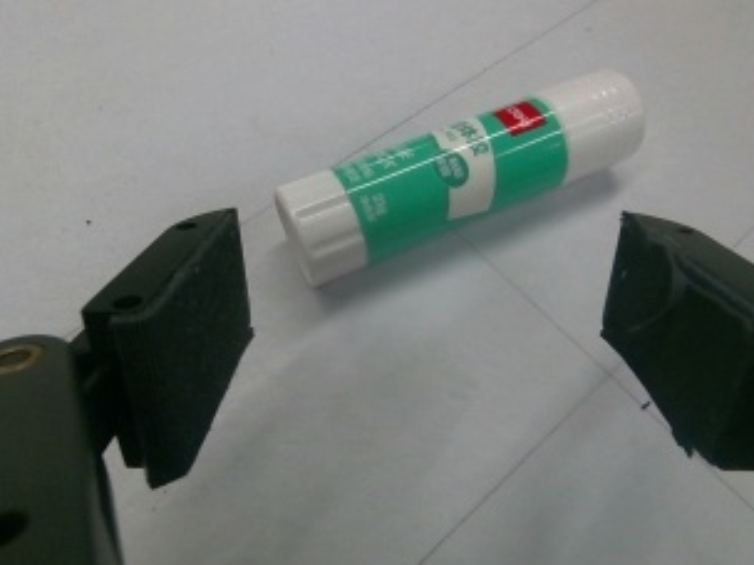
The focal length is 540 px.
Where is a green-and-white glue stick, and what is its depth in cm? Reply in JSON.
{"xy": [393, 197], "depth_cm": 12.5}
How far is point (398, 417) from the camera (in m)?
0.125
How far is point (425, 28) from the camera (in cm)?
18.3
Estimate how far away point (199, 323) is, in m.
0.086
